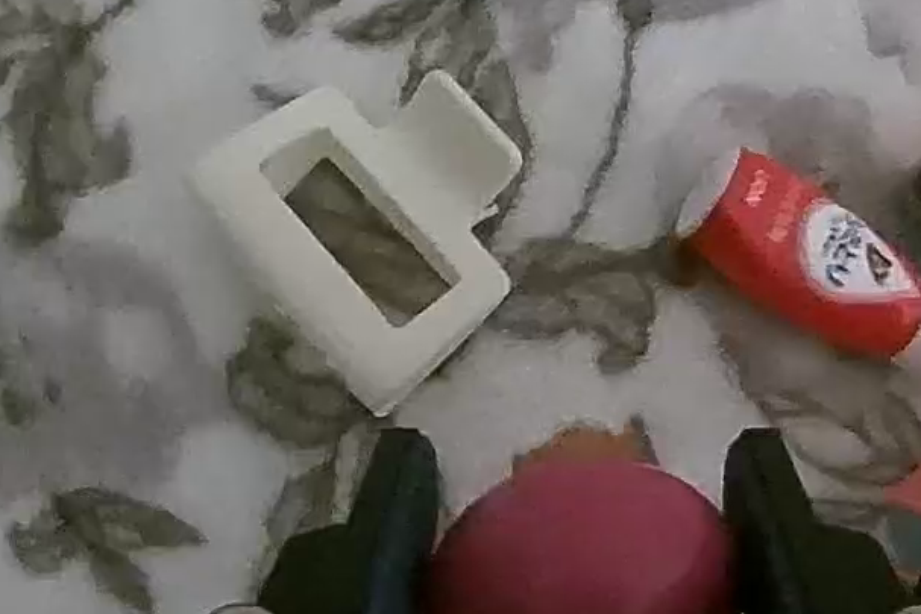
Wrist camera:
### In pixel coordinates, is x of the red tube near (798,252) minus x of the white clip near (436,170) negative or positive?
(A) positive (B) negative
A

### Name the side of the white clip near (436,170) where the red tube near (798,252) is, right or left.
(A) left (B) right
B

